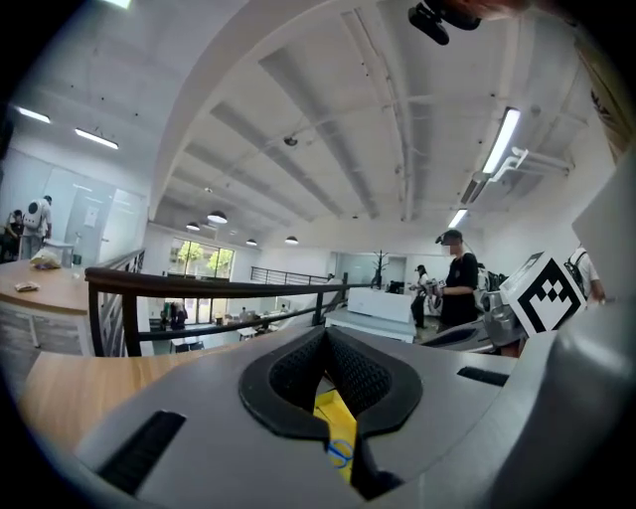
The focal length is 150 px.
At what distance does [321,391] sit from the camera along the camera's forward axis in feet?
1.031

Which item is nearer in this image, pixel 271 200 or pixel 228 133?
pixel 228 133

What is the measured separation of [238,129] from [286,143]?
1.410 meters

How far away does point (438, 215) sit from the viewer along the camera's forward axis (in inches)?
161.88

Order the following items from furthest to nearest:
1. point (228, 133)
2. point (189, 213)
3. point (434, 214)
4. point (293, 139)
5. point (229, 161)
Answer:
point (189, 213) → point (434, 214) → point (229, 161) → point (228, 133) → point (293, 139)

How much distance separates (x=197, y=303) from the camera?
5000mm

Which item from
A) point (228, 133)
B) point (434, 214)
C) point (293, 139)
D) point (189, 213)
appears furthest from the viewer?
point (189, 213)

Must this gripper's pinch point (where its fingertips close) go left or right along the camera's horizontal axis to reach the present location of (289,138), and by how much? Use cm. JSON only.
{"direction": "left", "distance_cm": 43.8}

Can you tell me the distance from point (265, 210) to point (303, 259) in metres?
2.491

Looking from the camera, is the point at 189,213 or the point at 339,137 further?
the point at 189,213

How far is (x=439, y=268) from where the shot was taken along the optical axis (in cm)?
424.2

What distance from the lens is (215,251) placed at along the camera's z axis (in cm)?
571.7

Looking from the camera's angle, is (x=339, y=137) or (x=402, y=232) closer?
(x=339, y=137)

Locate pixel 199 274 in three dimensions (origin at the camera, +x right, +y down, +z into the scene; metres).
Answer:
(-5.055, 0.874, 5.204)

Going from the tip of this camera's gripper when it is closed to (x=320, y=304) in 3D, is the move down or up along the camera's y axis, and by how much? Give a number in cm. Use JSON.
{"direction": "down", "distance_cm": 45.5}

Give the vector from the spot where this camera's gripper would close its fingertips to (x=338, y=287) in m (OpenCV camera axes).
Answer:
(0.199, 0.355, 1.656)

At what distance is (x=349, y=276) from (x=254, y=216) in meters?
4.514

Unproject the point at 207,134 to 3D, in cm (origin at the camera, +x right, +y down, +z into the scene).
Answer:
(-242.7, -254.4, 222.7)

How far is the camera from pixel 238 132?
2181mm

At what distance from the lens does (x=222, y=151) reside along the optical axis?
9.199ft

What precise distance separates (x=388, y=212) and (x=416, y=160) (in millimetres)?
2717

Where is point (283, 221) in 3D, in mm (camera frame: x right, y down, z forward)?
(-1665, -1457, 6485)

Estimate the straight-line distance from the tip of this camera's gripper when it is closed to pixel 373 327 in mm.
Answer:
1172

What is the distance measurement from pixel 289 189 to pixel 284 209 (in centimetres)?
118.1

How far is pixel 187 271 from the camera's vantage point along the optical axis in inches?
191.70

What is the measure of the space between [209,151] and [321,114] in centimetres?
287.4

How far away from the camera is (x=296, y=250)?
625.0cm
